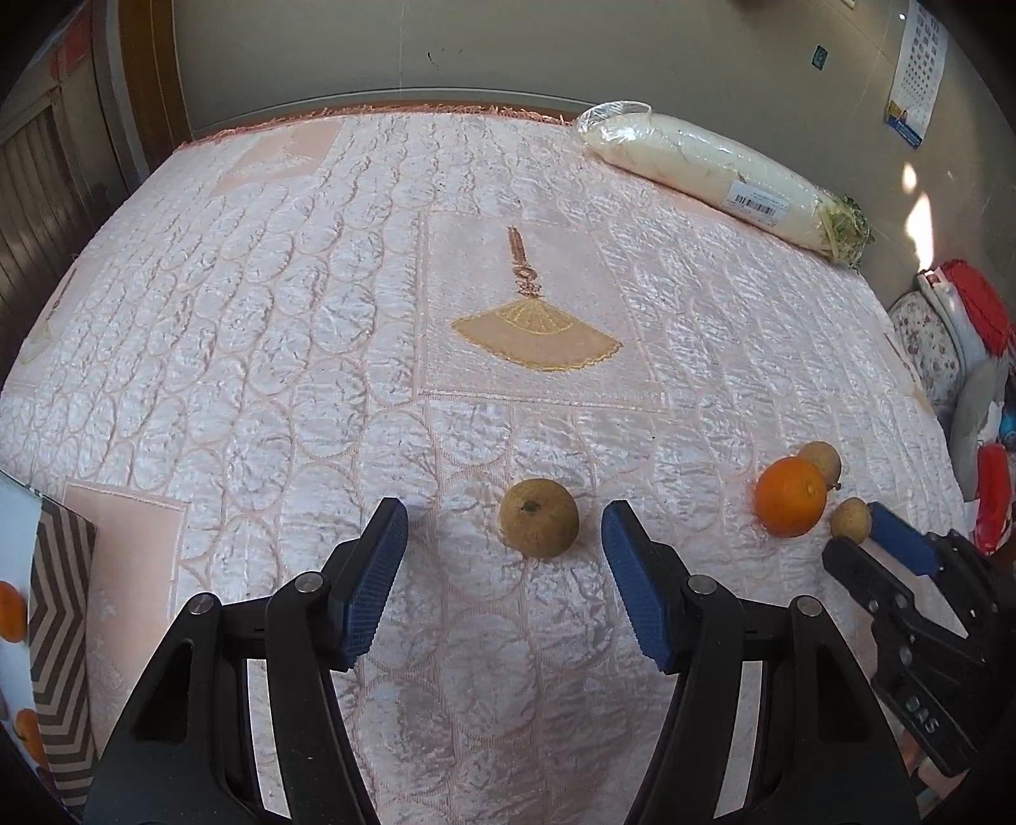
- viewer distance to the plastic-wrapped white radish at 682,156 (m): 0.24
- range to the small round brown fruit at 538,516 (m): 0.11
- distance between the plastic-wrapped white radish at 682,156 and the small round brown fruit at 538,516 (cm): 30
